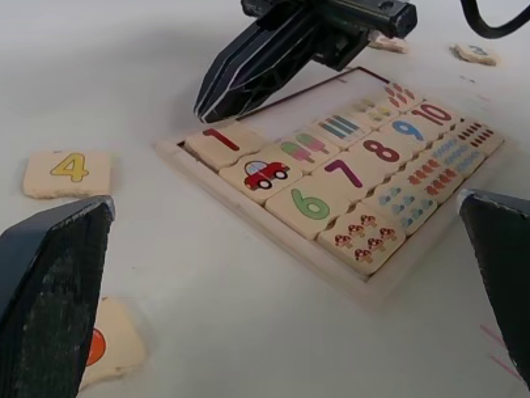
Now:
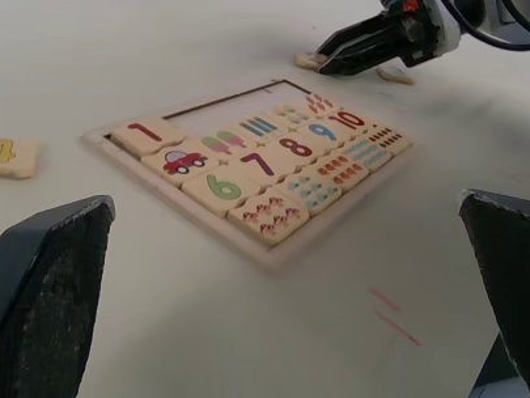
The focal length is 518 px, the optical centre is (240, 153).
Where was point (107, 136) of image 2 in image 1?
[181, 145]
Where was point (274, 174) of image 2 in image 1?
[362, 186]
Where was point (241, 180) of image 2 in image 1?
[328, 194]
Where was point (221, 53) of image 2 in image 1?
hidden
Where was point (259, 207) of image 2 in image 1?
[351, 228]
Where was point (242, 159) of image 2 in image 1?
[326, 168]
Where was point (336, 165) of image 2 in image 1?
[428, 172]
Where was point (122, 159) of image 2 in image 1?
[199, 172]
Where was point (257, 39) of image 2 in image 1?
hidden
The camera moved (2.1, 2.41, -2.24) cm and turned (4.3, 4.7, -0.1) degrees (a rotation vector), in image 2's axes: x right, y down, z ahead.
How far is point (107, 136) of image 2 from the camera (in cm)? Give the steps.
Same point in image 1: (181, 145)
Lens distortion: small
With the camera's turn undone = (181, 145) rotated by (-4.3, -4.7, 0.1) degrees = (137, 184)
Disparity in y = 184 − 136 = 48 px
Pixels from centre = 184 − 153 = 31 px
Depth = (focal length × move down − pixels from centre × move ahead) / disparity = (518 × 2.41 − 31 × (-2.24)) / 48 = (1248.38 − (-69.44)) / 48 = 1317.82 / 48 = 27.5 cm
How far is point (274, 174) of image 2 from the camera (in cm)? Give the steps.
Same point in image 1: (362, 186)
Lens distortion: small
With the camera's turn undone = (362, 186) rotated by (-4.3, -4.7, 0.1) degrees = (319, 225)
Disparity in y = 225 − 174 = 51 px
Pixels from centre = 225 − 153 = 72 px
Depth = (focal length × move down − pixels from centre × move ahead) / disparity = (518 × 2.41 − 72 × (-2.24)) / 51 = (1248.38 − (-161.28)) / 51 = 1409.66 / 51 = 27.6 cm
